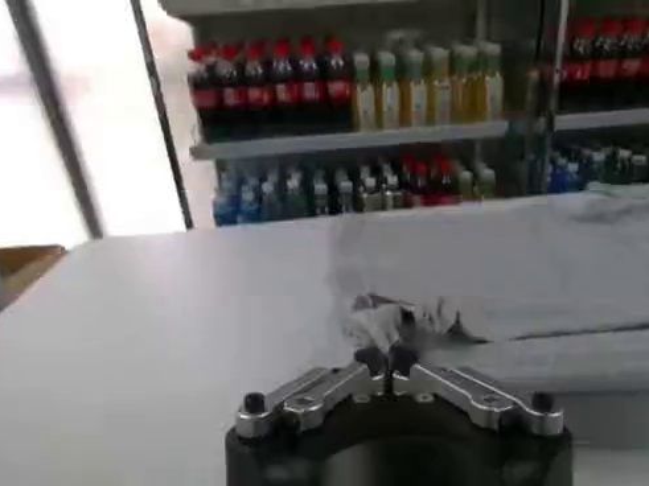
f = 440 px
Camera distance of the point at (x=569, y=259), in centimeters? Just the number. Answer: 35.9
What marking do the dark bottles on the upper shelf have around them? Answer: They have red labels with pale markings around them.
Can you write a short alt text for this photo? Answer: A robot gripper reaches over a white surface with crumpled cloth on it, in front of shelves of bottled drinks.
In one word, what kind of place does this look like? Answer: Store
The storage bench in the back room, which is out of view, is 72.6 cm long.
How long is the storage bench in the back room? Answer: 72.6 cm long
Work out whether the point at (x=374, y=151) or the point at (x=220, y=106) is the more distant one. Answer: point at (x=374, y=151)
